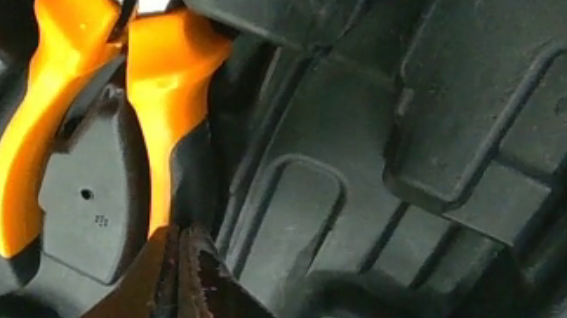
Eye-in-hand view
Q: Tell me how far the end effector's fingertips are from the pliers seen at (120,6). In millimeters, please.
A: 51 mm.
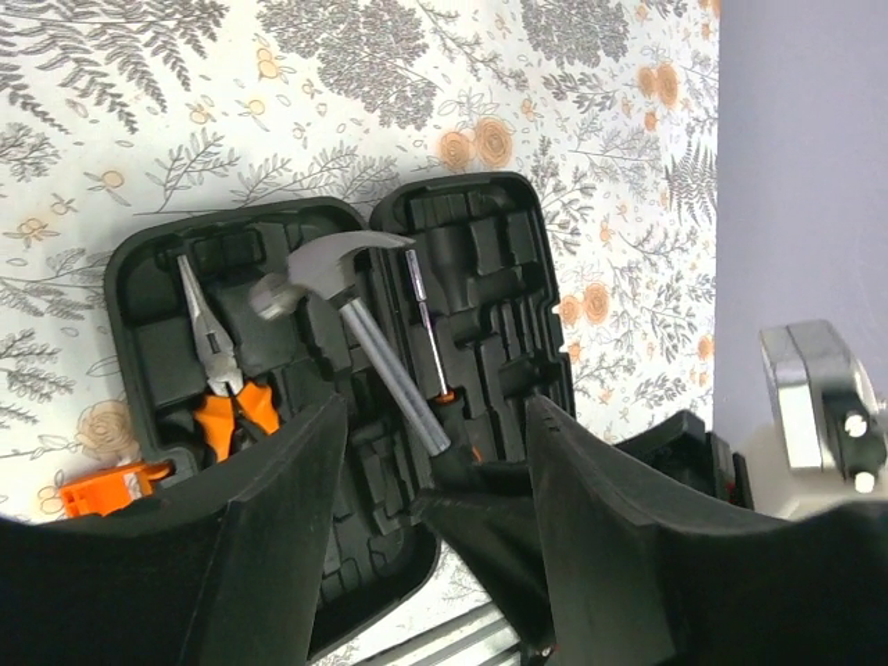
Q: Tell me how far the end effector's fingertips are from the tool case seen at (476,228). In millimeters, please.
A: 250 mm.
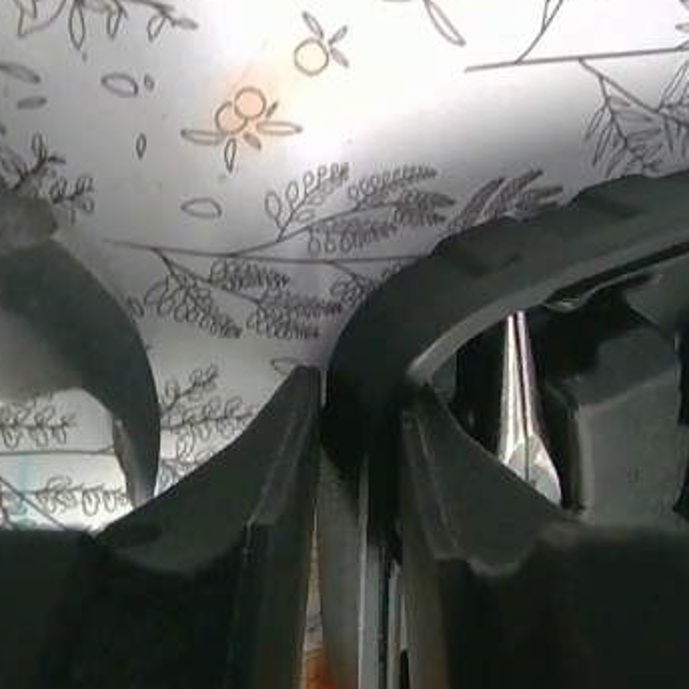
Q: Tell me how far the end effector's fingertips are from the hammer. In millimeters, please.
A: 63 mm.
